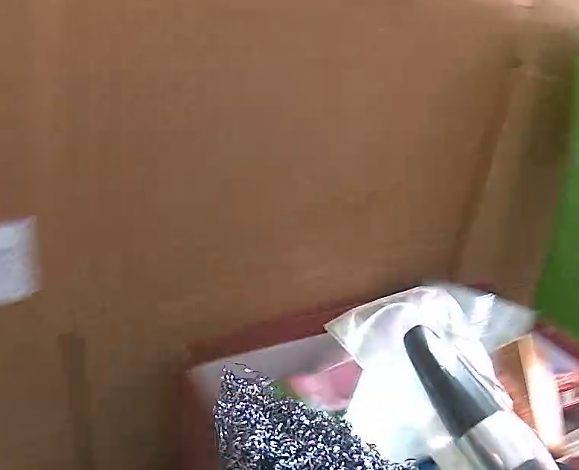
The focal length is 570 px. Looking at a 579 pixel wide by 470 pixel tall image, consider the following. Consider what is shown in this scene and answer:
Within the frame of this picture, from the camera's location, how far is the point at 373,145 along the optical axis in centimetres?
37.3

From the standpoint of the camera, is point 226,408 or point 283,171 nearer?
point 226,408

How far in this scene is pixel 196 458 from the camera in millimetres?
330

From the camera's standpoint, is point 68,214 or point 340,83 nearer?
point 68,214

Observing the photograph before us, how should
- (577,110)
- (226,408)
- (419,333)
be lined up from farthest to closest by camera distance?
(577,110) > (419,333) > (226,408)

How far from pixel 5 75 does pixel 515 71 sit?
1.228 ft

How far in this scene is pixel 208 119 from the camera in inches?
11.60

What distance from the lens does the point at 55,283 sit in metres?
0.276

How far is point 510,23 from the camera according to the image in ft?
1.331

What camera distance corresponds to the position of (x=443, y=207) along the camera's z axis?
0.443 metres

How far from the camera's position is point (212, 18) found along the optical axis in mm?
272

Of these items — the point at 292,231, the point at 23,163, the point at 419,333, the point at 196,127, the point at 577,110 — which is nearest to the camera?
the point at 419,333

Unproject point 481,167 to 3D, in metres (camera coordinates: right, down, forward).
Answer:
(0.159, -0.060, 0.454)

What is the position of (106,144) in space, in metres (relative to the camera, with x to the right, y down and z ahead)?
(-0.089, -0.047, 0.267)

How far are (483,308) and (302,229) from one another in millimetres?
142

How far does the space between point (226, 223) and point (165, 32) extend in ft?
0.385

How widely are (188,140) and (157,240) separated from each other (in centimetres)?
5.7

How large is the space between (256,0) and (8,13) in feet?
0.411

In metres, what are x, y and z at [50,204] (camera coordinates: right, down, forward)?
(-0.116, -0.019, 0.260)

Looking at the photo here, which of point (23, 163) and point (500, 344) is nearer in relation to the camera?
point (23, 163)

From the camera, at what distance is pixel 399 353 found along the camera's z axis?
0.196 meters

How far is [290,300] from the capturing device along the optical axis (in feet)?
1.254

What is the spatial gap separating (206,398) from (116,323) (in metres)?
0.067
